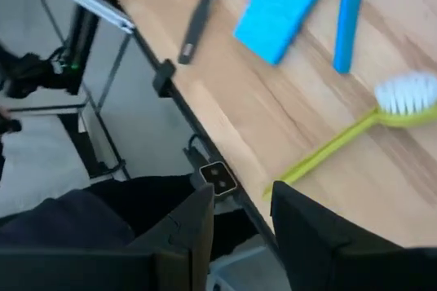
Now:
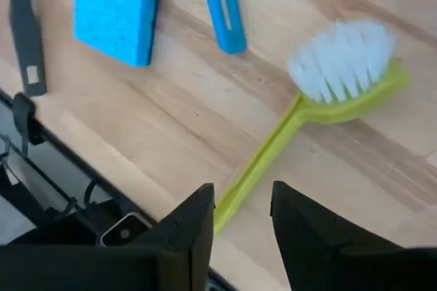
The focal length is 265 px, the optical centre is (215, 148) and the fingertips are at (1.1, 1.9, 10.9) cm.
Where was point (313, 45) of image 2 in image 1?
[394, 81]
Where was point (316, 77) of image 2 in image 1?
[391, 97]
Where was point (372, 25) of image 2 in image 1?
[433, 77]
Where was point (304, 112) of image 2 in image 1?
[376, 116]
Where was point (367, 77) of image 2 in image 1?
[420, 105]
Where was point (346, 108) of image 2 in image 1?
[403, 119]
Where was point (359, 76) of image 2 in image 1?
[416, 103]
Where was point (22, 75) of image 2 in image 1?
[181, 48]
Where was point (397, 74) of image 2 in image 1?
out of view
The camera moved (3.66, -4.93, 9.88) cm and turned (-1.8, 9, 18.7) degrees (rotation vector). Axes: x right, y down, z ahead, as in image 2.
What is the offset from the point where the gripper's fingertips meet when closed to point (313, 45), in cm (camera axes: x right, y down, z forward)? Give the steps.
In image 1: (394, 81)
Lens distortion: small, but the point shifts too little to triangulate reliably
Estimated depth ≈ 11.6 cm
Right of the camera = (x - centre x) × depth / focal length = (313 - 215) × 11.6 / 265 = 4.3 cm
Down from the camera = (y - centre y) × depth / focal length = (45 - 148) × 11.6 / 265 = -4.5 cm
From the fingertips = (right, down, depth) - fingertips = (4.3, -4.5, 11.6) - (1.1, 1.9, 10.9) = (3.2, -6.4, 0.7) cm
Between the fingers? no
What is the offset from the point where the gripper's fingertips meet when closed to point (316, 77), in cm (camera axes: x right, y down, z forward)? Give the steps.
In image 1: (391, 97)
Lens distortion: small
Corrected for the turn = (391, 97) rotated by (1.8, -9, -18.7) degrees = (314, 49)
Parallax in y = 49 - 77 = -28 px
Pixels from centre = 49 - 148 = -99 px
Depth = (focal length × move down - pixels from centre × move ahead) / parallax = (265 × (-4.93) - (-99) × 9.88) / (-28) = (-1306.45 - (-978.12)) / (-28) = -328.33 / (-28) = 11.7 cm
Right of the camera = (x - centre x) × depth / focal length = (316 - 215) × 11.7 / 265 = 4.5 cm
Down from the camera = (y - centre y) × depth / focal length = (77 - 148) × 11.7 / 265 = -3.1 cm
From the fingertips = (right, down, depth) - fingertips = (4.5, -3.1, 11.7) - (1.1, 1.9, 10.9) = (3.4, -5.0, 0.8) cm
Between the fingers? no
